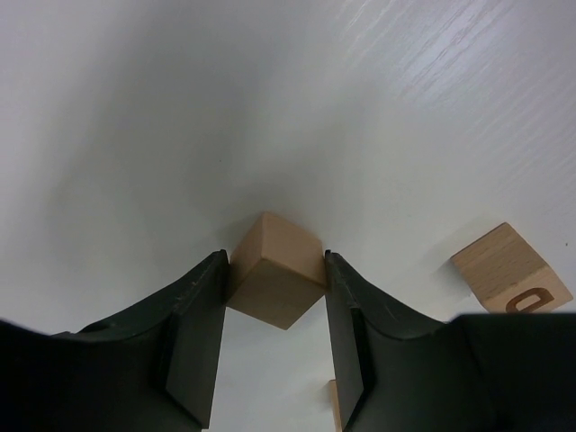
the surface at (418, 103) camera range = 0.123 meters
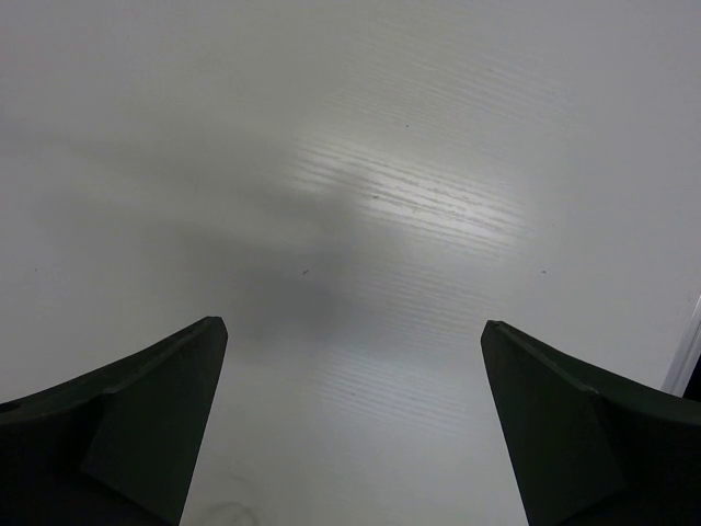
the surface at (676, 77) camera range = 0.272 meters
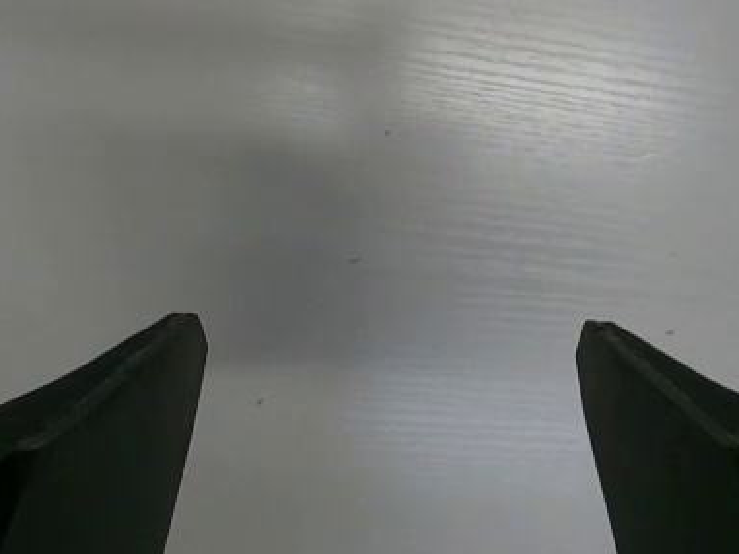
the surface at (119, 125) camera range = 0.275 meters
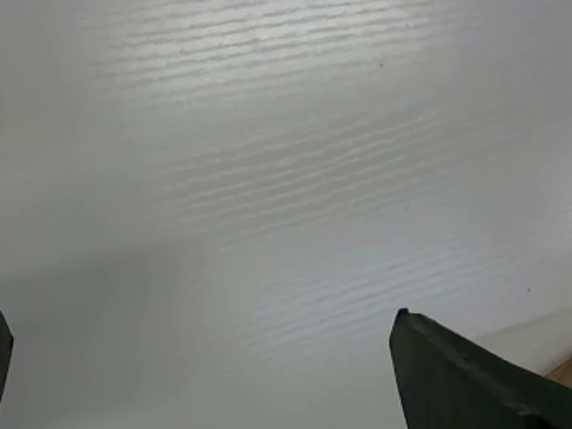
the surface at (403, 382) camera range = 0.145 meters
